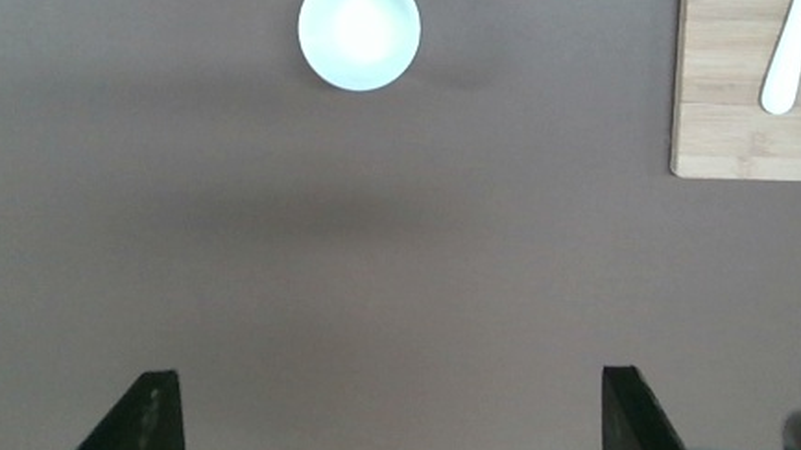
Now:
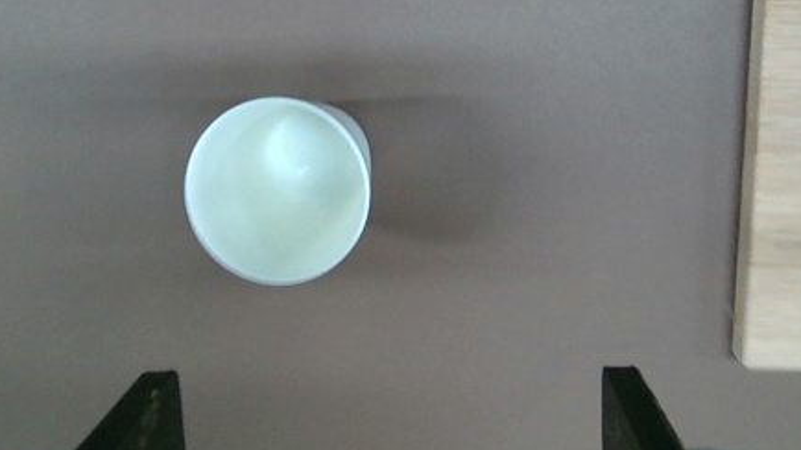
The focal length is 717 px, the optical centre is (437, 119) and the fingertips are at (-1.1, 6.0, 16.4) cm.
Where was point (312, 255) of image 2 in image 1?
[375, 74]
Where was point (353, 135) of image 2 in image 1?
out of view
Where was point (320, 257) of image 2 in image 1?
[382, 74]
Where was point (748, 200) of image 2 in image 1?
[680, 55]
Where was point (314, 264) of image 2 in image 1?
[377, 79]
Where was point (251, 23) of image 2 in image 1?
out of view
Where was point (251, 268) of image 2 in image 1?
[336, 80]
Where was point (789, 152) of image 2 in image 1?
[708, 20]
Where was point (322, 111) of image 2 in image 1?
out of view
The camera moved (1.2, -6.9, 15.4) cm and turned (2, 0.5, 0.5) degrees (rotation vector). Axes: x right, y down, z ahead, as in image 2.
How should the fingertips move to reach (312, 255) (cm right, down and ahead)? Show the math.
Same point in image 1: (375, 74)
Lens distortion: small
Corrected for the turn = (375, 74) rotated by (-2, -0.5, -0.5) degrees = (369, 100)
Shift in y = 100 - 255 = -155 px
Pixels from centre = 100 - 119 = -19 px
Depth = (focal length * move down - pixels from centre * move ahead) / shift = (717 * (-6.9) - (-19) * 15.4) / (-155) = (-4947.3 - (-292.6)) / (-155) = -4654.7 / (-155) = 30.0 cm
Right of the camera = (x - centre x) * depth / focal length = (312 - 437) * 30.0 / 717 = -5.2 cm
Down from the camera = (y - centre y) * depth / focal length = (255 - 119) * 30.0 / 717 = 5.7 cm
Offset = (right, down, depth) - fingertips = (-5.2, 5.7, 30.0) - (-1.1, 6.0, 16.4) = (-4.1, -0.3, 13.6) cm
Between the fingers? no
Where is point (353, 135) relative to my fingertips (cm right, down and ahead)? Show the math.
Same point in image 1: out of view, so can't triangulate
Estimated depth ≈ 30.3 cm
Right of the camera = (x - centre x) * depth / focal length = (353 - 437) * 30.3 / 717 = -3.5 cm
Down from the camera = (y - centre y) * depth / focal length = (135 - 119) * 30.3 / 717 = 0.7 cm
Offset = (right, down, depth) - fingertips = (-3.5, 0.7, 30.3) - (-1.1, 6.0, 16.4) = (-2.4, -5.3, 13.9) cm
Between the fingers? no
